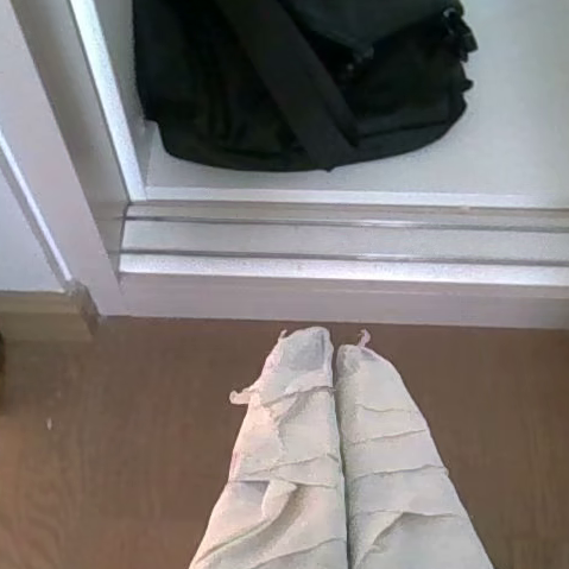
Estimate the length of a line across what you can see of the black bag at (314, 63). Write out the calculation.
True span: about 34.8 cm
Endpoints: (134, 63), (466, 63)
Span in the image = 466 - 134 = 332 px
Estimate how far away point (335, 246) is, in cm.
78.0
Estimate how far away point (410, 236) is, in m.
0.78
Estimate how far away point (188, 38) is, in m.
0.71
